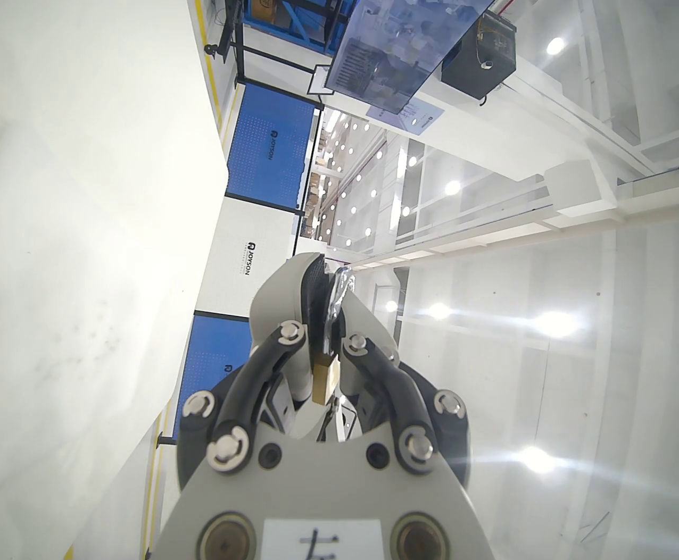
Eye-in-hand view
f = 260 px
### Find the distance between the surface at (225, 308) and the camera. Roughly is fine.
295 centimetres.

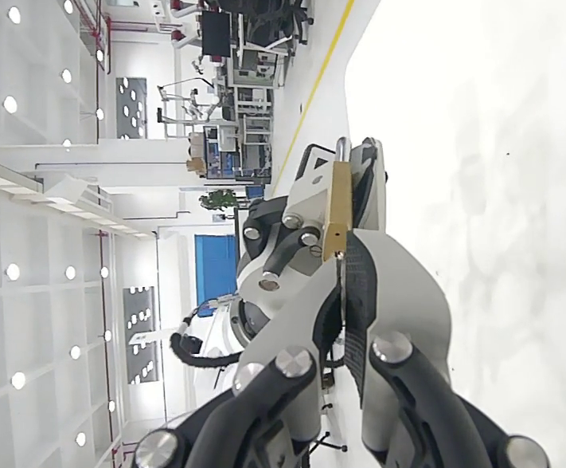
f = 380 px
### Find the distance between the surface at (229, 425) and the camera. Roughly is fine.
8 centimetres.

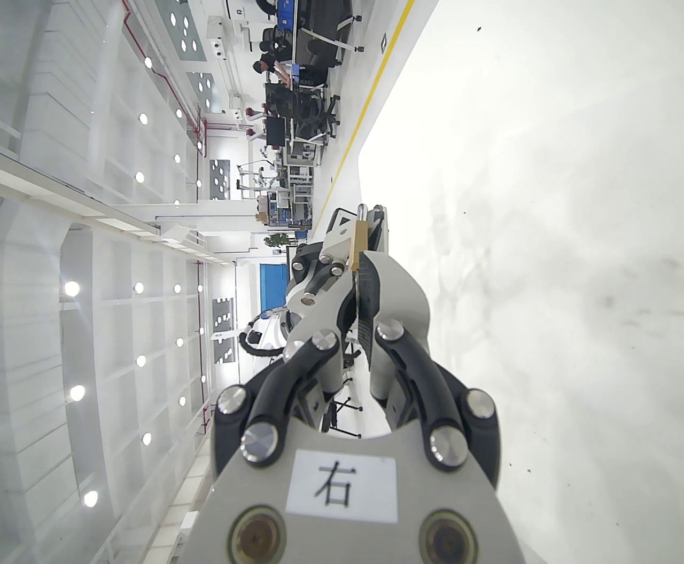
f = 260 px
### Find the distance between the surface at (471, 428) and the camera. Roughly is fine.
7 centimetres.

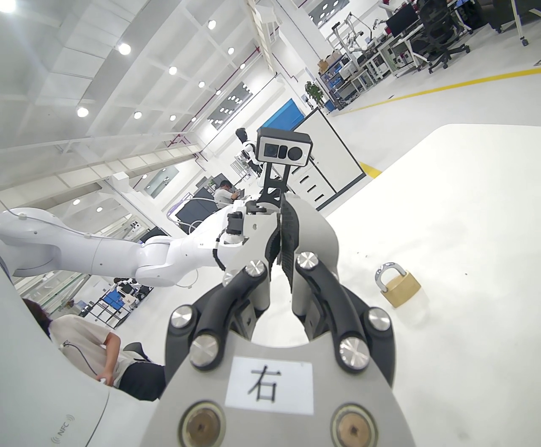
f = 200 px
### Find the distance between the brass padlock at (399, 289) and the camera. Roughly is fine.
25 centimetres.

